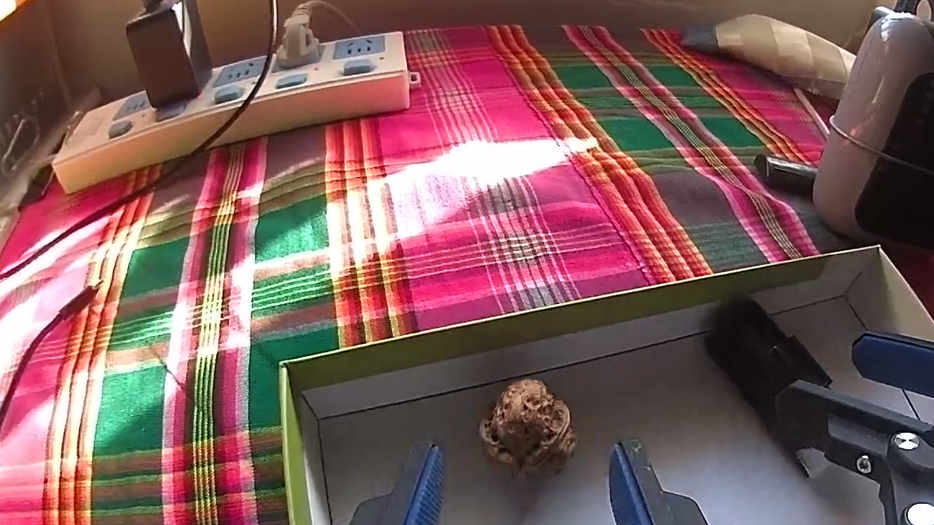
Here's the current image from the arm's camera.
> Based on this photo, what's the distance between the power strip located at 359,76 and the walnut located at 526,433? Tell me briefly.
Just about 230 mm.
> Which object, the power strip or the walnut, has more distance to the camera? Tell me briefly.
The farther one is the power strip.
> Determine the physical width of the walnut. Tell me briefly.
roughly 25 mm
